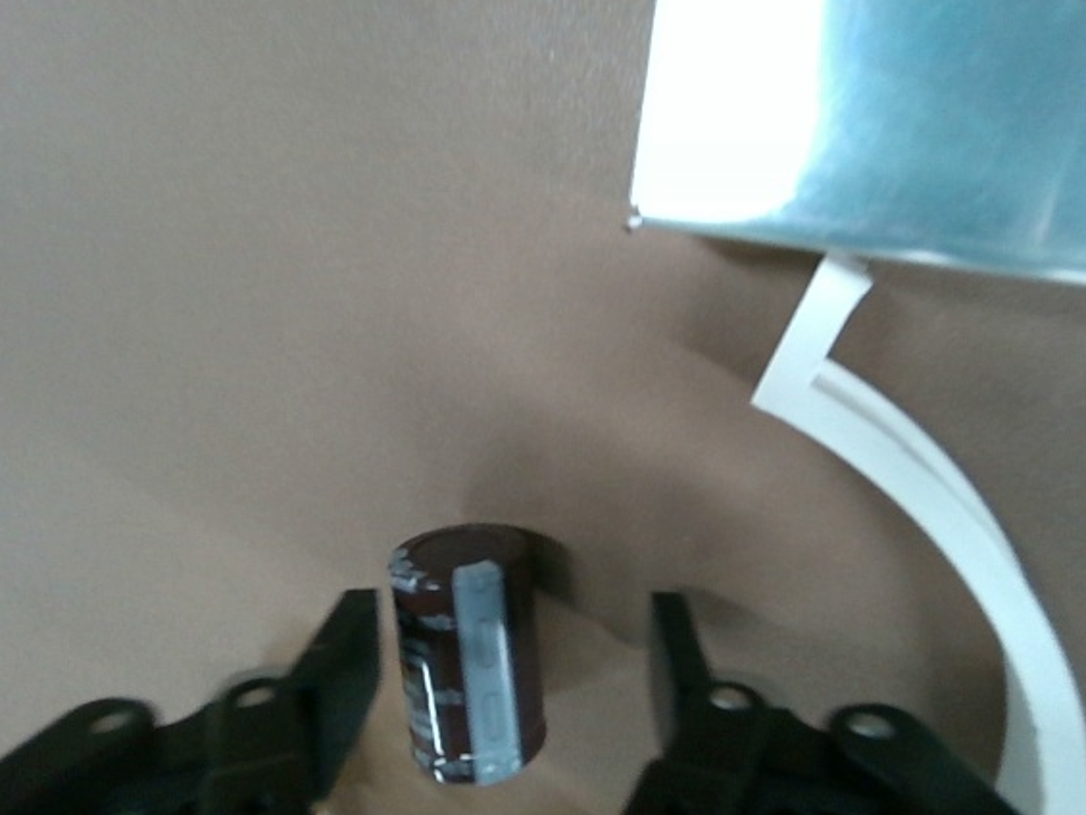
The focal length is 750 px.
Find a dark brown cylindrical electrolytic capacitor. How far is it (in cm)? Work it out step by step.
Position in the image: (460, 579)
Opposite edges: (457, 527), (478, 782)
Apparent size = √((478 - 457)² + (782 - 527)²) = 256 px
Real size ≈ 5.0 cm
Distance from the camera = focal length × real size / apparent size = 750 × 5.0 / 256 = 14.6 cm
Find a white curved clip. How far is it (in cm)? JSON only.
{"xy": [806, 391], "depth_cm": 11.8}
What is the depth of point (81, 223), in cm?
19.2
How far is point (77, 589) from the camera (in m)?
0.221
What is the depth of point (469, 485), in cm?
17.0
